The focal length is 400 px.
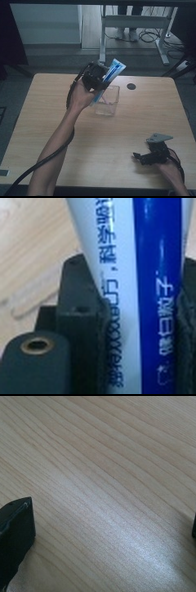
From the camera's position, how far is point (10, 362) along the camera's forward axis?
71 mm

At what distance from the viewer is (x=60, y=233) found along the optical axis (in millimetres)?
361

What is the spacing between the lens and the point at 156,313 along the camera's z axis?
0.285ft

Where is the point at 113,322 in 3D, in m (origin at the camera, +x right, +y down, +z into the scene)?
(0.003, 0.006, 0.088)

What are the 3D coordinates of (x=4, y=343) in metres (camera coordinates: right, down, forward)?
(-0.075, 0.038, 0.317)

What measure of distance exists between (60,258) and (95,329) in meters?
0.273

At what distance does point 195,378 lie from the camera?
8.2 centimetres

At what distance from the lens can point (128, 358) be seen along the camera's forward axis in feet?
0.289

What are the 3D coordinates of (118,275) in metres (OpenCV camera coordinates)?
(0.005, -0.005, 0.086)

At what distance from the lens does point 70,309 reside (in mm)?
81

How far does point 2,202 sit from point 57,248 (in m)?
0.079

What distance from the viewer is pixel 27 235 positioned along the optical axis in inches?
14.29

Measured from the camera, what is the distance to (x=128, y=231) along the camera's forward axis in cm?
8.4

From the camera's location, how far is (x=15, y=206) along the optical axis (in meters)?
0.380
